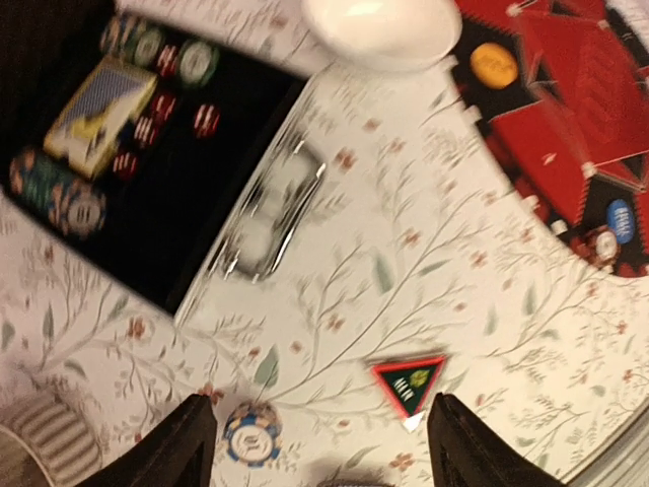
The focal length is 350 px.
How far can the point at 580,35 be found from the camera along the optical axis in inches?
12.36

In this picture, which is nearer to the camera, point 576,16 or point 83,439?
point 83,439

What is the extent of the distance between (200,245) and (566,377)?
1.126ft

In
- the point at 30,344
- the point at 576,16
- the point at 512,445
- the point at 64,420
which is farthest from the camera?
the point at 576,16

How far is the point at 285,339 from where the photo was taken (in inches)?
9.57

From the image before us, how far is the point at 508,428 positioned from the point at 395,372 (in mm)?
133

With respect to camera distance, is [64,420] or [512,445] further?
[512,445]

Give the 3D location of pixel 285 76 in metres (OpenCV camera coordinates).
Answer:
(-0.026, -0.120, 0.236)

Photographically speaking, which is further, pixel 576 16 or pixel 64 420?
pixel 576 16

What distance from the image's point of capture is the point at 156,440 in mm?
63

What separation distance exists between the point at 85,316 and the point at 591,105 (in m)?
0.555

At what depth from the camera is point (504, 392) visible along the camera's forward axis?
251 mm

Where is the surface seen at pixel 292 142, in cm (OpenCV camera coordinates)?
(-2.2, -7.4, 26.0)

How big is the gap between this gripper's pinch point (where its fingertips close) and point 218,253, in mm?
148

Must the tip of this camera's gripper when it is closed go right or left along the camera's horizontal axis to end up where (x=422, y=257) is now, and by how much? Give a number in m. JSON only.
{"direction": "right", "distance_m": 0.078}

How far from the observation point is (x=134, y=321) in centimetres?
23.4

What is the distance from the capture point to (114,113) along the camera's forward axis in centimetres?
22.5

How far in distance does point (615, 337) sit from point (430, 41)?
0.350 m

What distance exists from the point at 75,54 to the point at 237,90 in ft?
0.512

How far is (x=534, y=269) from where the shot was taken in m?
0.267

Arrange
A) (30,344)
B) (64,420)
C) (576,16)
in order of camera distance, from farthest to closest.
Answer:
(576,16), (30,344), (64,420)

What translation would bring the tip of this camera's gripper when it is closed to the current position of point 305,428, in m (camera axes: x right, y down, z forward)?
(-0.012, 0.092, 0.142)

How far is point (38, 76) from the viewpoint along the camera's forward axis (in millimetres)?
199

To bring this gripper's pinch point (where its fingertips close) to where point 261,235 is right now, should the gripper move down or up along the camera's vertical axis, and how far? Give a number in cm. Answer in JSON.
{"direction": "up", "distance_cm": 5.4}

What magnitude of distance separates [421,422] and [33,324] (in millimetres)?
339

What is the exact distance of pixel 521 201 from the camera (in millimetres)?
274

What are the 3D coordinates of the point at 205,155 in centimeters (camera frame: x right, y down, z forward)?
(-8.6, -6.2, 24.3)
